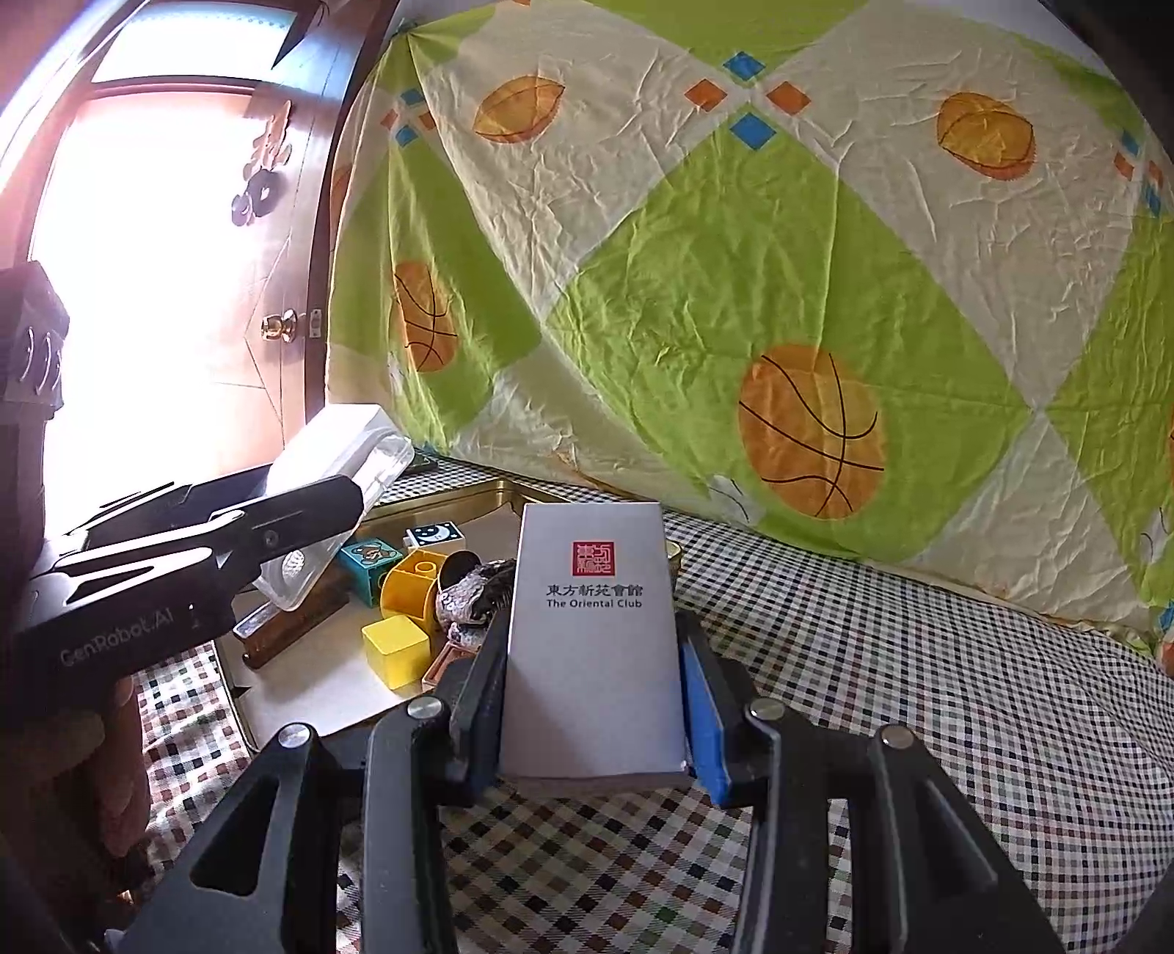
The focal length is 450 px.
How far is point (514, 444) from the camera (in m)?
0.563
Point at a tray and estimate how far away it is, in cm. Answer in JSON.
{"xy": [469, 496], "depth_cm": 38.2}
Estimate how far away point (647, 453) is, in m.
0.490
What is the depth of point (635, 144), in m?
0.367
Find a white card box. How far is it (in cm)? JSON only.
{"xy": [594, 632], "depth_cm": 10.2}
